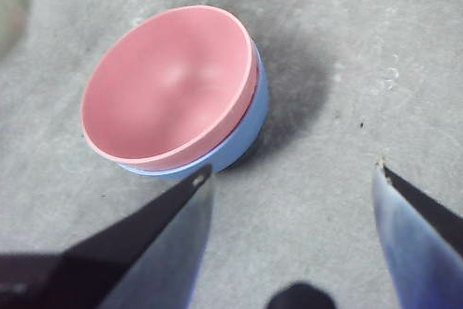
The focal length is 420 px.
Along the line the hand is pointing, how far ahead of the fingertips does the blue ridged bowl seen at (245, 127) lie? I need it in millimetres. 167 millimetres more.
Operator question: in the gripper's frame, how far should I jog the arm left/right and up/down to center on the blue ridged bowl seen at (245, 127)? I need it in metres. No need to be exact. Shift 0.04 metres to the left and 0.06 metres down.
